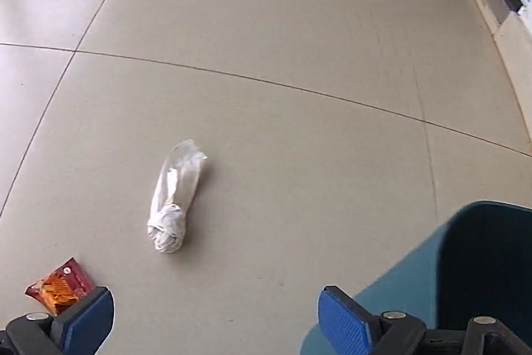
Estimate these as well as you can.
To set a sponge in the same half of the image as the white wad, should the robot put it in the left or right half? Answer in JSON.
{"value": "left"}
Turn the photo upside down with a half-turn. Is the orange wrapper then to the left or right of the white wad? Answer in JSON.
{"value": "right"}
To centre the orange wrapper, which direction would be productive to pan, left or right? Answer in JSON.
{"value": "left"}
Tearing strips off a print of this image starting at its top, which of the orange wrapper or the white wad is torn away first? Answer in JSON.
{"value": "the white wad"}
